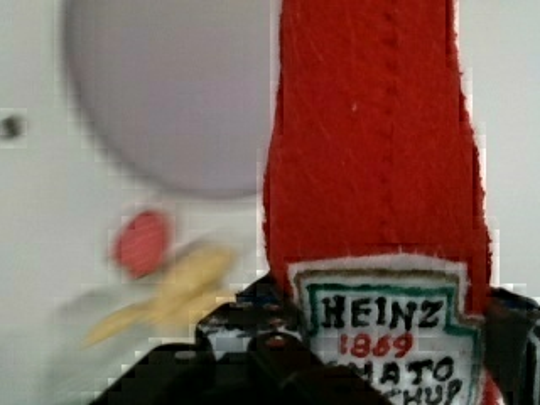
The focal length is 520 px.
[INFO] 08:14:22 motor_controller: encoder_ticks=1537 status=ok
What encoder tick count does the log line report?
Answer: 1537 ticks
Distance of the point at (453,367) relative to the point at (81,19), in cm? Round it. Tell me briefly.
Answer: Between the point at (81,19) and the point at (453,367), the distance is 41 centimeters.
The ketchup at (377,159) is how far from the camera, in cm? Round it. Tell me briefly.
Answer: The range from the camera to the ketchup at (377,159) is 12 centimeters.
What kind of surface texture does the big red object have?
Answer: Fuzzy, like felt
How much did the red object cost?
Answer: I can't tell its price from the photo.
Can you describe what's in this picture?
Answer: A black gripper is at a red felt ketchup bottle with a handwritten-style label, with a round greyish shape and blurry red and yellow items on a pale surface behind it.
